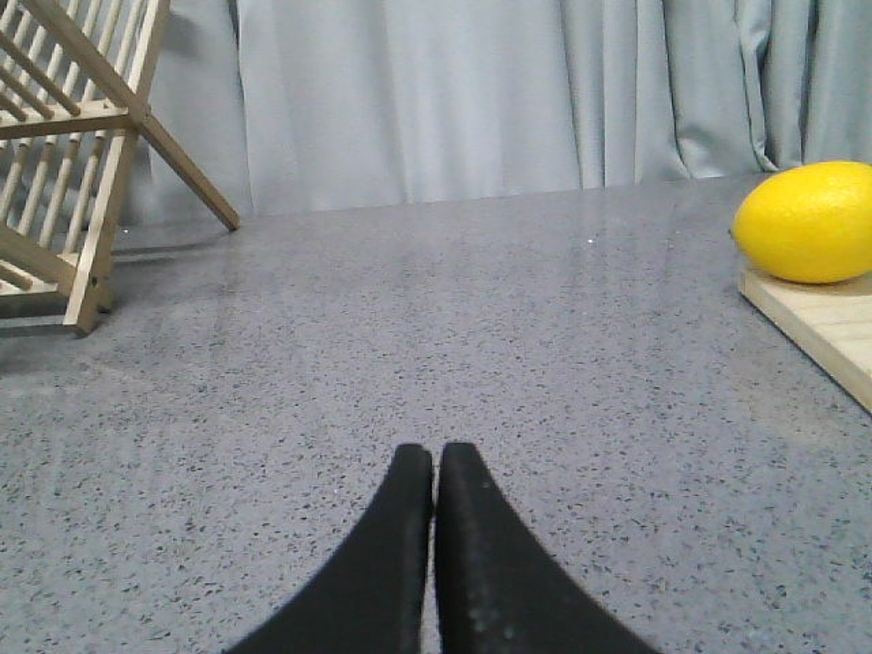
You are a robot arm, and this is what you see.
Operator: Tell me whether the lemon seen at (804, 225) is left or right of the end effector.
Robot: right
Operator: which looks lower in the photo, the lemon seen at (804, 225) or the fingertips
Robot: the fingertips
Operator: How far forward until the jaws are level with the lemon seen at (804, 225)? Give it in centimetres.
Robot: 24.4 centimetres
